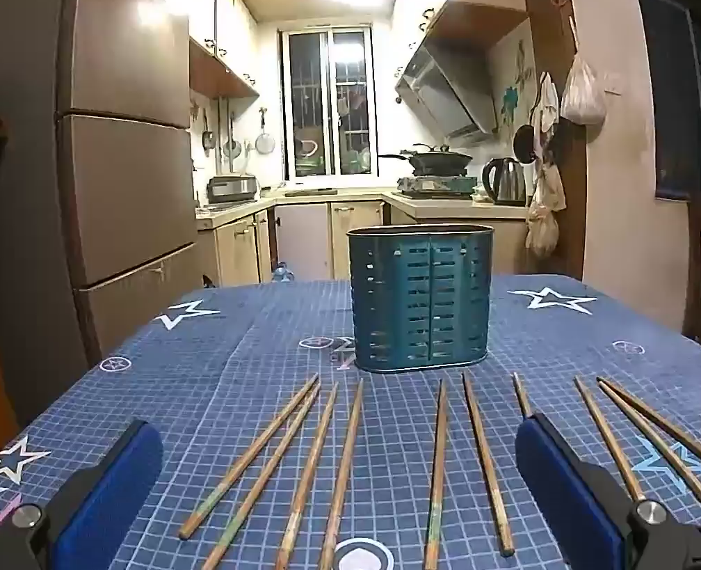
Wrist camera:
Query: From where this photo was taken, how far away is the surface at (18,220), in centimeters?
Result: 69.0 cm from the camera.
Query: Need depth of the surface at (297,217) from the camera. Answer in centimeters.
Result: 305.9 cm or so.
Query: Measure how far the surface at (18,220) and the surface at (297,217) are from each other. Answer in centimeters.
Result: Somewhere around 241.5 cm.
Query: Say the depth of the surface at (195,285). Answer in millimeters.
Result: Looks like 1201 mm.
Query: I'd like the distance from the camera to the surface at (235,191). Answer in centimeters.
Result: I'd estimate 305.2 cm.
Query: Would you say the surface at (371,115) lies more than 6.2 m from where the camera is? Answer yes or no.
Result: no
